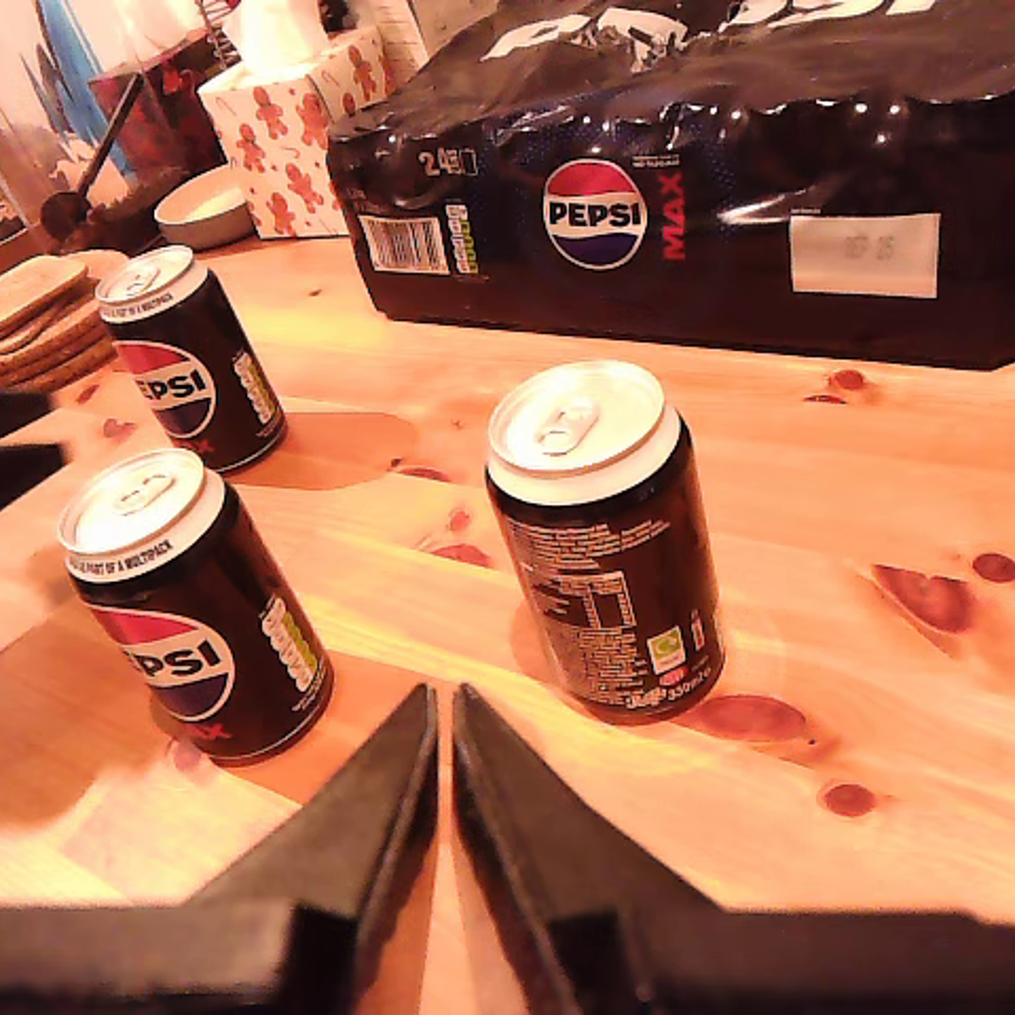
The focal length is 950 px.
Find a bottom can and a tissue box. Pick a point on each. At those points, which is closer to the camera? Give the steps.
Bottom can: pixel (172, 569), depth ≈ 31.3 cm
Tissue box: pixel (271, 117), depth ≈ 69.9 cm
Compare the depths: 31.3 < 69.9
Closer: bottom can
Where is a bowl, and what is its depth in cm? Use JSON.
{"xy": [206, 212], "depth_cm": 84.2}
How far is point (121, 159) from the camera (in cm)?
89.2
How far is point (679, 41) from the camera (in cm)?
52.7
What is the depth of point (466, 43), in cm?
61.7
